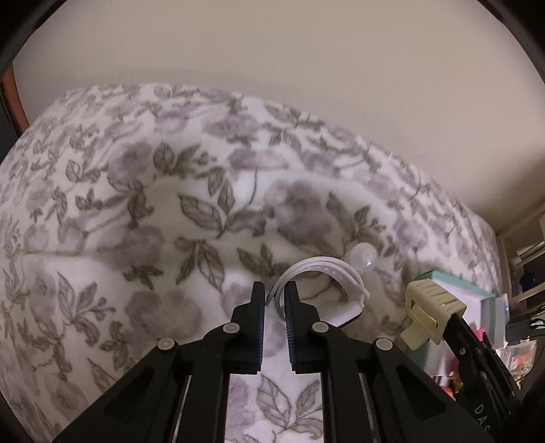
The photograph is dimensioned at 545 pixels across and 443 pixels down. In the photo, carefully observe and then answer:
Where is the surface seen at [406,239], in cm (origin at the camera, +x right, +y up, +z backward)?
(16.8, -0.7, -22.1)

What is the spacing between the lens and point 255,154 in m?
0.229

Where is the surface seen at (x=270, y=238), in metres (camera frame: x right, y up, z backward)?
(-0.001, -0.004, -0.188)

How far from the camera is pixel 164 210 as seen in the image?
0.588ft

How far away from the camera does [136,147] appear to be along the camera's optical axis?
8.08 inches

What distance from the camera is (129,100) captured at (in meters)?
0.246

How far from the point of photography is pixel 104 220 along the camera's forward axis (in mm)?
161

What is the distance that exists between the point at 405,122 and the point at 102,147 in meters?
0.460

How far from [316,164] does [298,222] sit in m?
0.088

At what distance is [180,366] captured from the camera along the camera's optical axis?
61 mm

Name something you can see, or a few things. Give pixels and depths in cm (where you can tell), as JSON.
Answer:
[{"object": "white watch", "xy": [327, 269], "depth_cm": 13.3}, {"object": "clip", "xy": [433, 307]}]

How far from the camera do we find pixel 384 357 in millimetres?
57

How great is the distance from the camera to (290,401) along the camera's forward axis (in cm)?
13.1

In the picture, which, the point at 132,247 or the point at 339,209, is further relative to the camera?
the point at 339,209

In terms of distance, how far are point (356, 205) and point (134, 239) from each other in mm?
233

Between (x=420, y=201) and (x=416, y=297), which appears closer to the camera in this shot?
(x=416, y=297)

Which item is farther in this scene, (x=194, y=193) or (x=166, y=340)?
(x=194, y=193)

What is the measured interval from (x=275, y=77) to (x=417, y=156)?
0.279 m
